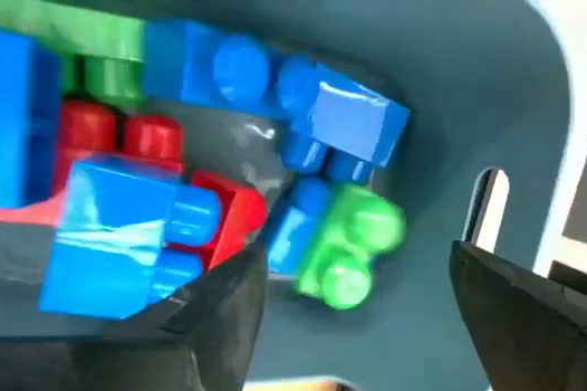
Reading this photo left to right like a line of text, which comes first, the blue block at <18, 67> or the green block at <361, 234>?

the blue block

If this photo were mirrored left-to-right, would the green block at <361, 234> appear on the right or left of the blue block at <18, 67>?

left

